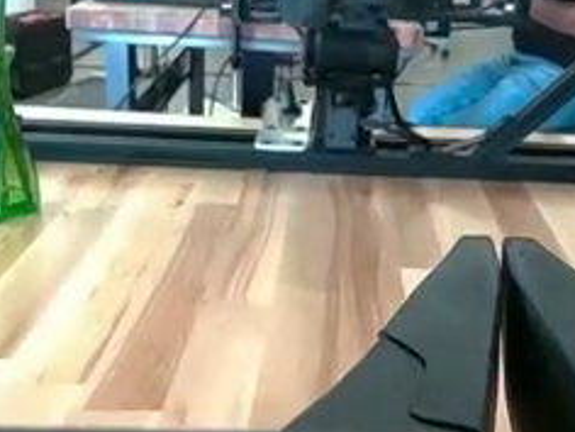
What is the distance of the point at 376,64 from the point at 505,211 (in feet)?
0.591

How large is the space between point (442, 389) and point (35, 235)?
600mm

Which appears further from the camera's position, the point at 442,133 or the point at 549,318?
the point at 442,133

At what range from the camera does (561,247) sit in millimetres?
614

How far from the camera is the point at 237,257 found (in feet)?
1.969

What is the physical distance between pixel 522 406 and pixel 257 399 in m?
0.360

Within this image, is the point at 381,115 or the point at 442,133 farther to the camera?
the point at 442,133

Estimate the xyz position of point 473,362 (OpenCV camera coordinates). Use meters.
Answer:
(0.017, 0.013, 0.069)

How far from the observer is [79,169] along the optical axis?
0.774 metres

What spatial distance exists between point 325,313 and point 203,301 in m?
0.080

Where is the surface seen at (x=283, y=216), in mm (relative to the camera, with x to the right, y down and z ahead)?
(0, -1, 672)

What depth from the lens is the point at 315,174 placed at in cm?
77.1

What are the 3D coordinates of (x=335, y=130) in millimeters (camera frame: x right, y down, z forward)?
(48, -83, 766)

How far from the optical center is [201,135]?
824 mm

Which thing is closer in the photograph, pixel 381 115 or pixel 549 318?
pixel 549 318

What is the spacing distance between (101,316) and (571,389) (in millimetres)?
474

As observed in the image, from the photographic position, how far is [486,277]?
8.8cm

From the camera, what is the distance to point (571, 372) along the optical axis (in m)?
0.068

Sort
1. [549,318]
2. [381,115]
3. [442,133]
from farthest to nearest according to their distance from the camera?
[442,133] > [381,115] > [549,318]

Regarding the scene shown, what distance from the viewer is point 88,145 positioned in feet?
2.595

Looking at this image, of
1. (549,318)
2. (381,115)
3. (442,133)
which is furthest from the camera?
(442,133)

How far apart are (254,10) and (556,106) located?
1.018ft

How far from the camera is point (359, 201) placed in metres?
0.711
